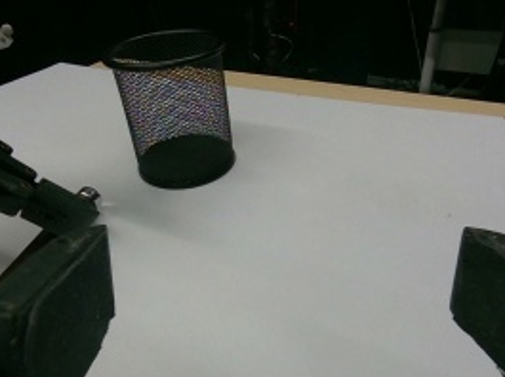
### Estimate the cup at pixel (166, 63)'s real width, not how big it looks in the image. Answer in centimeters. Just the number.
7.4

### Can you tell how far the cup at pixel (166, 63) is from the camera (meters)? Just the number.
0.265

